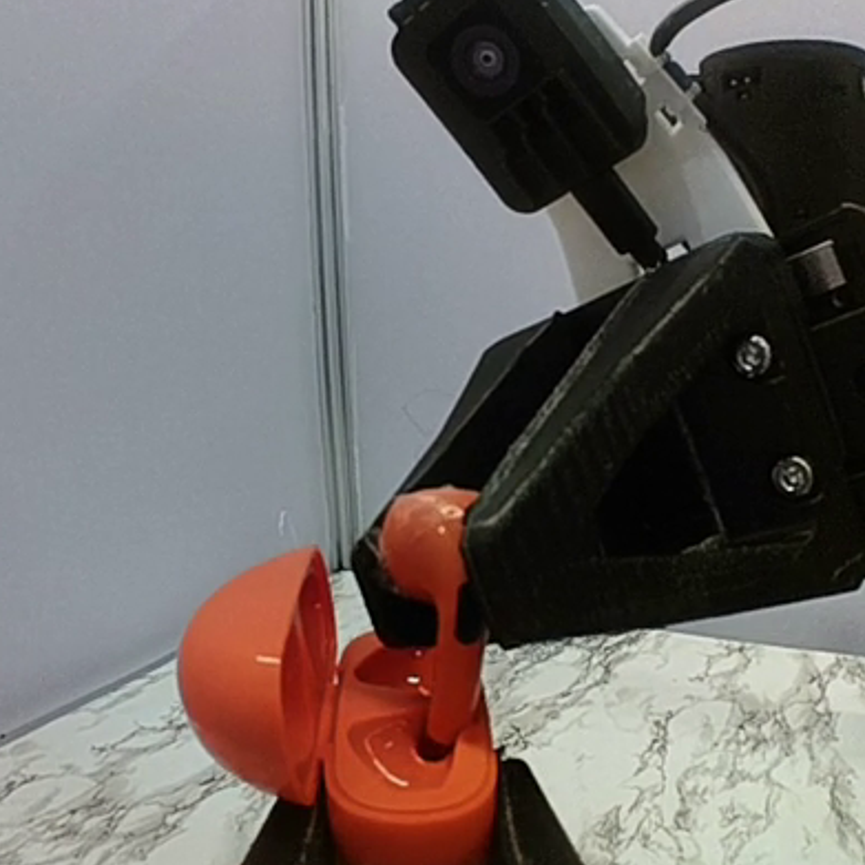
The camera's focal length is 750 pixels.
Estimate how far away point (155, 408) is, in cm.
77.5
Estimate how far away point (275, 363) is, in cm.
93.0
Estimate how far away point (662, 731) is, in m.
0.578
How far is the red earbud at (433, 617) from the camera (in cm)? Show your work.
Actual size ≈ 3.2 cm
Edge pixels: (427, 492), (440, 755)
Size in the image = √((440 − 427)² + (755 − 492)²) = 263 px
Distance = focal length × actual size / size in the image = 750 × 3.2 / 263 = 9.1 cm
